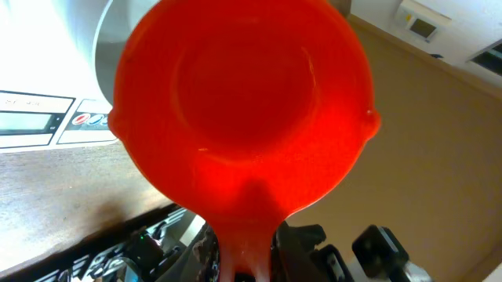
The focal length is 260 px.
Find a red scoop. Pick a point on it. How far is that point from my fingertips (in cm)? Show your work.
Where the fingertips would meet: at (248, 231), depth ~ 9.5 cm
Red scoop: at (245, 120), depth ~ 11.7 cm
Forward = object depth - fingertip depth = 11.7 - 9.5 = 2.2 cm
Right of the fingertips ~ -0.2 cm
Down from the fingertips ~ -4.4 cm
Straight-line distance = sqrt(forward**2 + right**2 + down**2) = sqrt(2.2**2 + (-0.2)**2 + (-4.4)**2) = 4.9 cm
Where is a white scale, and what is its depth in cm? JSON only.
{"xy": [77, 39], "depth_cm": 14.3}
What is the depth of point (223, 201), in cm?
9.6
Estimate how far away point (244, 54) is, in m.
0.11
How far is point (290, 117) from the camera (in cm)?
11.5
